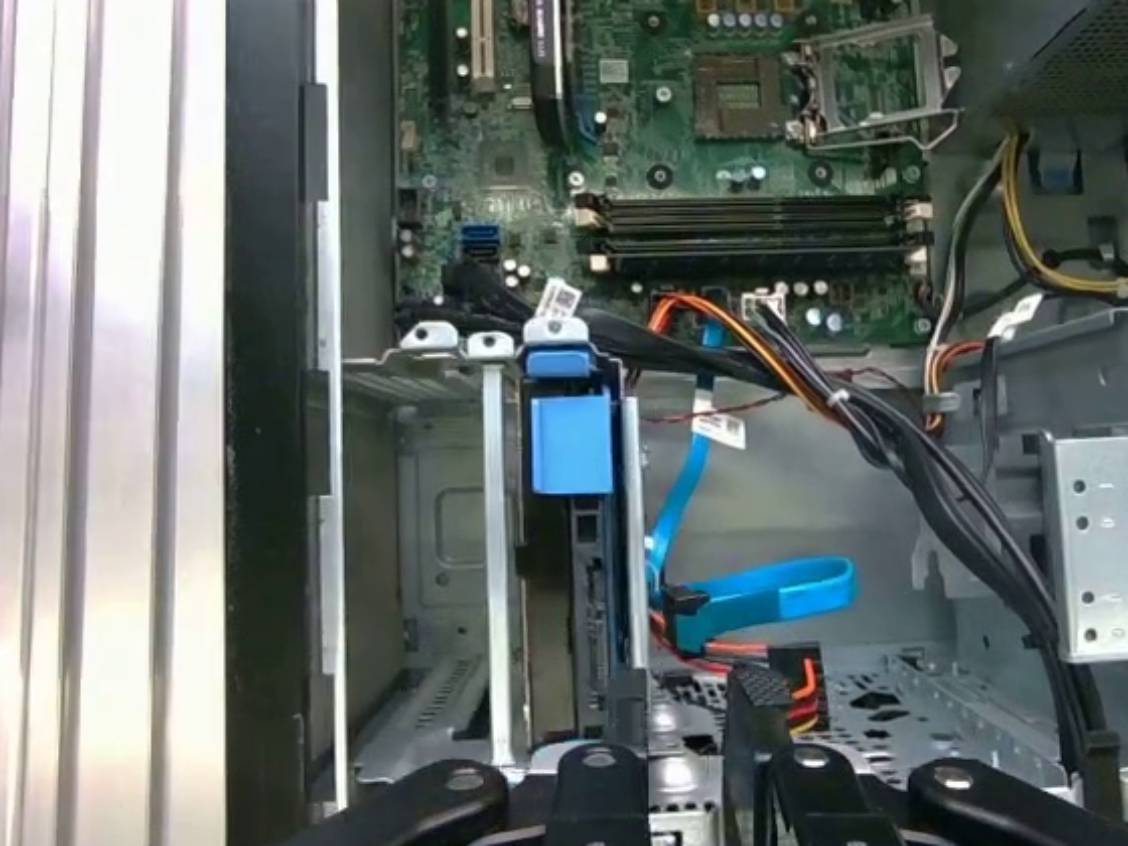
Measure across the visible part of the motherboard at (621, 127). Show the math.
True span ≈ 21.0 cm
Edge pixels: (397, 127), (859, 127)
Apparent span = 859 − 397 = 462 px
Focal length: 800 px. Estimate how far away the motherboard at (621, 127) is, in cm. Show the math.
Depth = focal length × true span ÷ apparent span = 800 × 21.0 ÷ 462 = 36.4 cm
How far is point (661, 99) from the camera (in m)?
0.371
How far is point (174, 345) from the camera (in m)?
0.370
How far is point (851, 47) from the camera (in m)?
0.374
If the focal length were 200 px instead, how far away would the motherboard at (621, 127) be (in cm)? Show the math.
Depth = focal length × true span ÷ apparent span = 200 × 21.0 ÷ 462 = 9.1 cm
